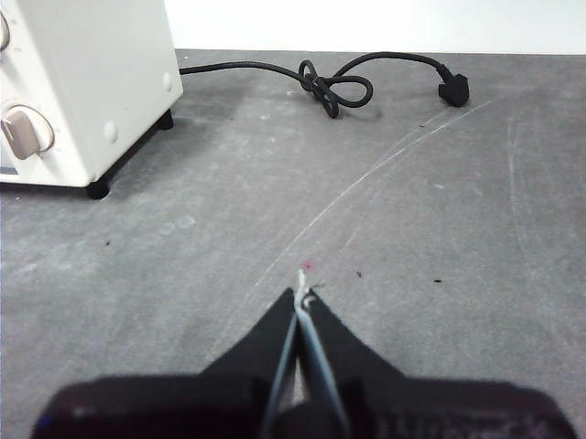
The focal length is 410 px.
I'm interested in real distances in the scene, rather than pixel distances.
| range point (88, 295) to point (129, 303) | 3 cm. |
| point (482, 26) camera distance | 65 cm. |
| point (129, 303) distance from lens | 27 cm. |
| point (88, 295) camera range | 28 cm. |
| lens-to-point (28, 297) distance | 28 cm. |
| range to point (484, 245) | 31 cm. |
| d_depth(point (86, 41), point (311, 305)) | 20 cm. |
